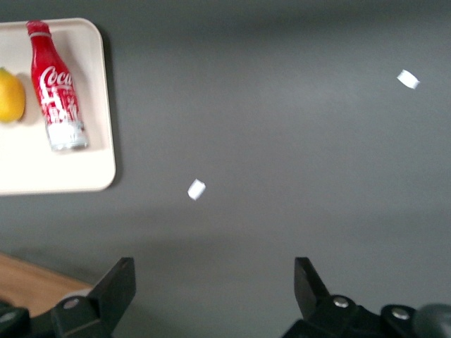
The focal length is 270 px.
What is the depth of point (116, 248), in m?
0.47
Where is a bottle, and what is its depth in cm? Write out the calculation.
Position in the image: (51, 74)
Edge pixels: (36, 20), (69, 148)
Size in pixels = √((69 − 36)² + (148 − 20)²) = 132 px
True size ≈ 19.3 cm
Depth = focal length × true size ÷ size in pixels = 270 × 19.3 ÷ 132 = 39.5 cm
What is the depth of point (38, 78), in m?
0.40
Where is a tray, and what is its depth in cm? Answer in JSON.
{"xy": [32, 169], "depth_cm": 45.8}
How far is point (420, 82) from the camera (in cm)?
42.7
